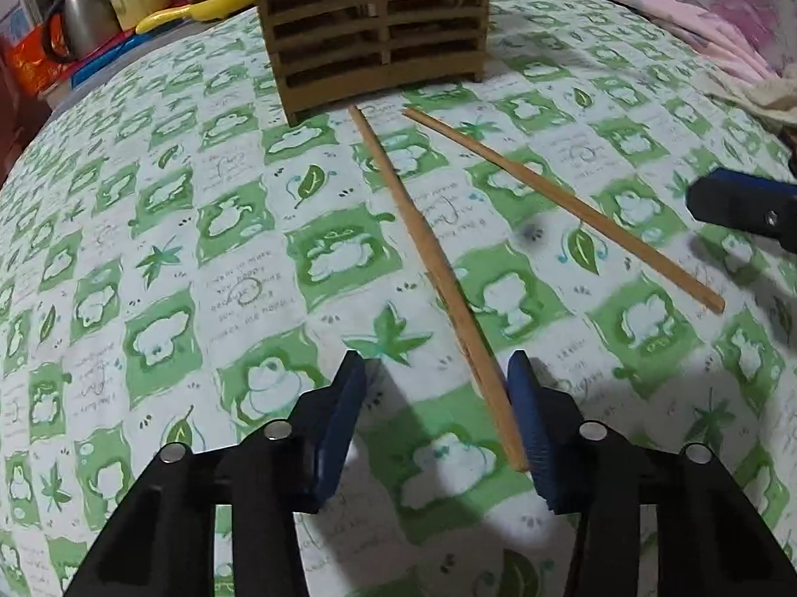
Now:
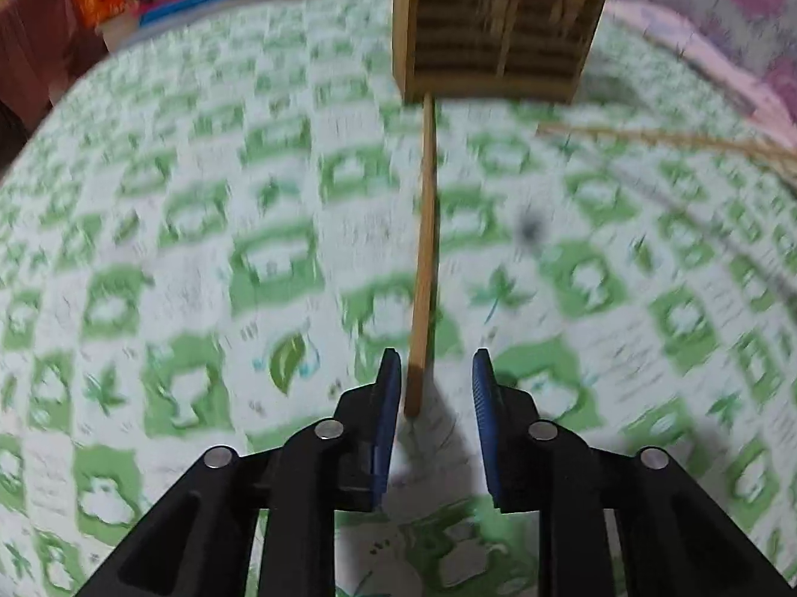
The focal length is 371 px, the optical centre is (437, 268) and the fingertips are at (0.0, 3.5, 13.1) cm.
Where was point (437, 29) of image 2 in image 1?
[306, 32]
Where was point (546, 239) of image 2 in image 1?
[448, 254]
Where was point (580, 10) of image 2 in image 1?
out of view
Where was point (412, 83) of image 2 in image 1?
[289, 99]
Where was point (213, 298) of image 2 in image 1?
[114, 389]
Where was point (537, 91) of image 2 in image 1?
[437, 72]
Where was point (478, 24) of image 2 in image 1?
[350, 14]
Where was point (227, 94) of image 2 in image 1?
[126, 155]
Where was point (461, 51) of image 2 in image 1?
[339, 48]
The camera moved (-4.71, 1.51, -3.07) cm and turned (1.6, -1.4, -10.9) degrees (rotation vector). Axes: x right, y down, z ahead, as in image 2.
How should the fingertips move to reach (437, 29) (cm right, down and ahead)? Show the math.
In image 1: (306, 32)
Lens distortion: too large to triangulate
Depth by eye ≈ 20.1 cm
Right of the camera ≈ 0.0 cm
Down from the camera ≈ -15.2 cm
From the fingertips = (right, down, depth) - fingertips = (0.0, -15.2, 20.1) - (0.0, 3.5, 13.1) = (0.0, -18.7, 7.0) cm
Would the fingertips close on that exact spot? no
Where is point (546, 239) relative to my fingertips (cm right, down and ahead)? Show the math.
In image 1: (448, 254)
Lens distortion: small
With the camera's turn undone = (448, 254) rotated by (-1.6, 1.4, 10.9) degrees = (458, 267)
Shift in x = 458 - 546 = -88 px
Pixels from centre = 458 - 437 = 21 px
Depth = (focal length · move right - pixels from centre · move ahead) / shift = (371 · (-4.71) - 21 · (-3.07)) / (-88) = (-1747.41 - (-64.47)) / (-88) = -1682.94 / (-88) = 19.1 cm
Right of the camera ≈ 5.8 cm
Down from the camera ≈ -1.5 cm
From the fingertips = (right, down, depth) - fingertips = (5.8, -1.5, 19.1) - (0.0, 3.5, 13.1) = (5.8, -5.0, 6.0) cm
Would the fingertips close on that exact spot? no
